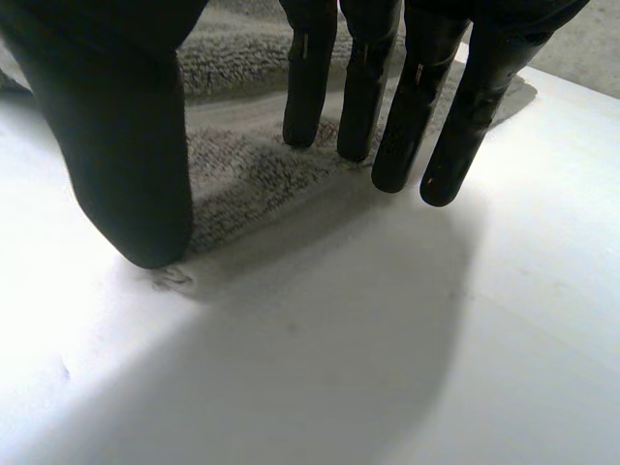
If I'm looking through this camera, how far away is the point at (593, 23)? Spell it out.
four hundred eighty-five millimetres
If I'm looking through this camera, how far away is the point at (543, 82)? Spell it out.
four hundred eighty-six millimetres
Let me know the depth of the point at (574, 22). Spell it out.
four hundred ninety-four millimetres
Depth estimate for the point at (538, 95), please. Spell it out.
four hundred thirty-eight millimetres
Any idea how far the point at (543, 82) is from the point at (593, 23)? Spell it out.
ninety-seven millimetres
